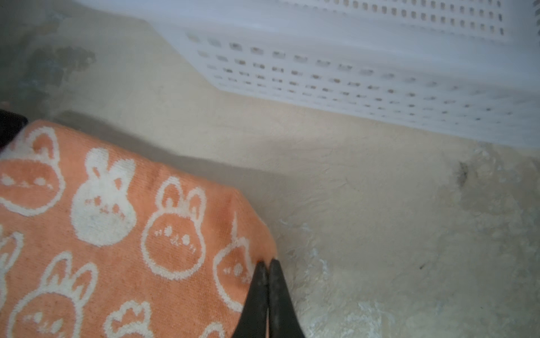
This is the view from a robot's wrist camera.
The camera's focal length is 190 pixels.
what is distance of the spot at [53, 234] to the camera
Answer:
about 13.5 centimetres
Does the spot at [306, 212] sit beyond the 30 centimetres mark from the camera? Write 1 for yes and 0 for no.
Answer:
0
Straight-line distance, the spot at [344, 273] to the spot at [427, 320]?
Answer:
about 6.5 centimetres
